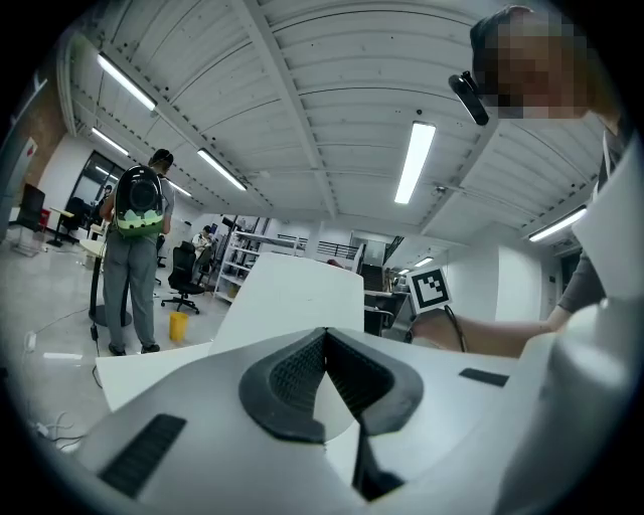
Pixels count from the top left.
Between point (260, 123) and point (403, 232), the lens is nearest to point (260, 123).
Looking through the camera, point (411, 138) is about 103 cm away.
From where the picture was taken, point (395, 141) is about 146 cm away.
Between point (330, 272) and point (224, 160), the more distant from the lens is point (224, 160).
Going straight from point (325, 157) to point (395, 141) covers 101 cm.
